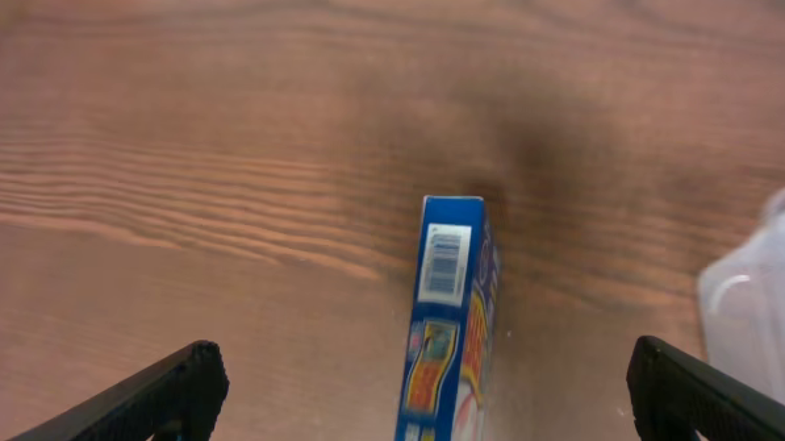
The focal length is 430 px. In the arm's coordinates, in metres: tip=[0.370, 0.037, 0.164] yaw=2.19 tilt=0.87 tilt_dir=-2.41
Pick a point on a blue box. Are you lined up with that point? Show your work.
Blue box: pixel (452, 320)
Where the gripper would land, going straight down: (436, 374)
Gap right in the picture ≈ 0.007 m
Gap up in the picture ≈ 0.020 m
Picture right, in the arm's axes = (cos(yaw), sin(yaw)) = (cos(2.19), sin(2.19)) = (-0.580, 0.814)
Picture up, in the arm's axes = (-sin(yaw), cos(yaw)) = (-0.814, -0.580)
Move = gap right × picture right + gap up × picture up = 0.007 × (-0.580, 0.814) + 0.020 × (-0.814, -0.580) = (-0.020, -0.006) m
Goal = tip + move = (0.370, 0.037) + (-0.020, -0.006) = (0.350, 0.031) m
Length of the move = √((-0.020)² + (-0.006)²) = 0.021 m
Lined up (within 0.02 m)? 0.021 ≥ 0.02, so no
